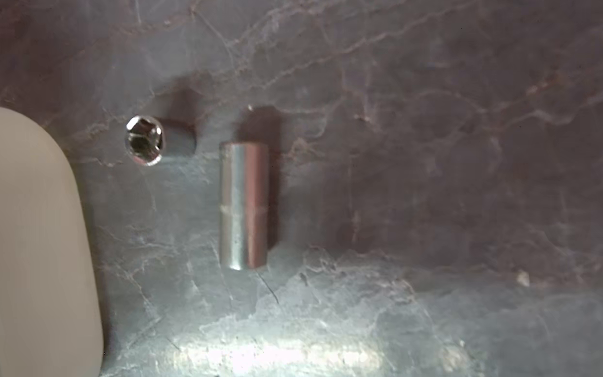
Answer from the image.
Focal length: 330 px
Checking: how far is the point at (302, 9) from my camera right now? I'd say 13.3 centimeters.
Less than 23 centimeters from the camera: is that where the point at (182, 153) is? yes
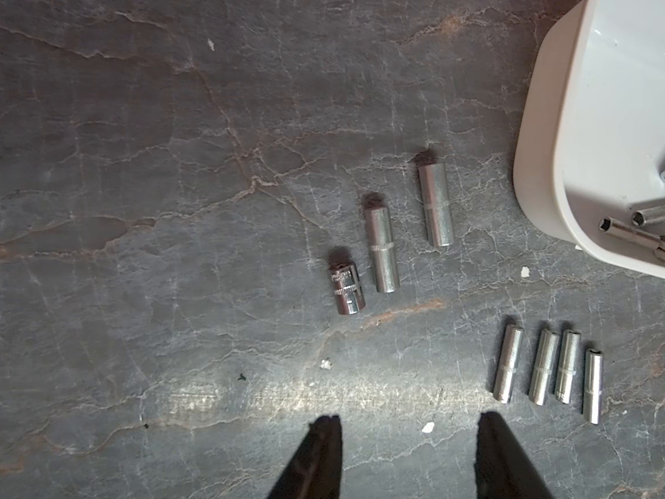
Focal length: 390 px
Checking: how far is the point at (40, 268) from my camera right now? I'd say 22.8 centimeters.
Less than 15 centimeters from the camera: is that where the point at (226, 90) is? no
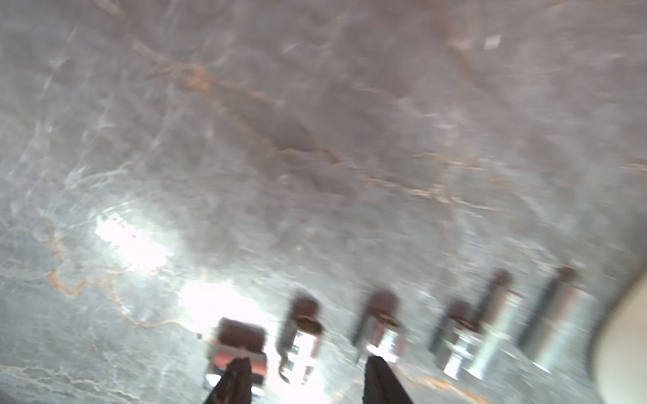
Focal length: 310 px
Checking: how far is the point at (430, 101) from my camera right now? I'd say 15.3 centimeters.
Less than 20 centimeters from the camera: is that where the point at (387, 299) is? yes
